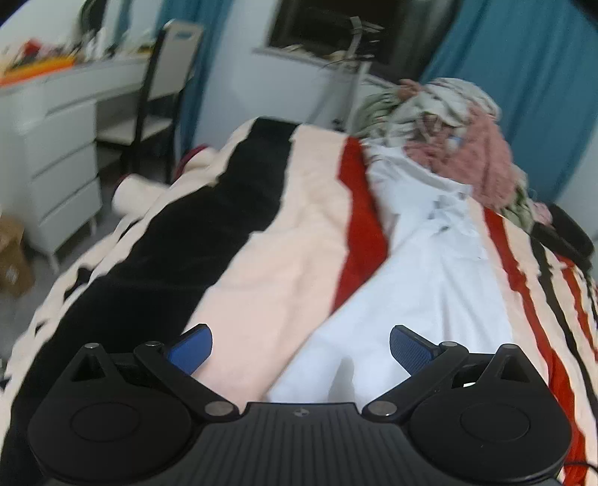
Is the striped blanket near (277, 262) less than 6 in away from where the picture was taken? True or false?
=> False.
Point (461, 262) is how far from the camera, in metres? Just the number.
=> 0.388
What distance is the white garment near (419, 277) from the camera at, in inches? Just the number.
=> 12.5
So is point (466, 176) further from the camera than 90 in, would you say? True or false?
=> False.
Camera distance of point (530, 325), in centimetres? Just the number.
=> 35.7
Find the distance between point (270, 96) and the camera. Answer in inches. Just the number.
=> 60.6
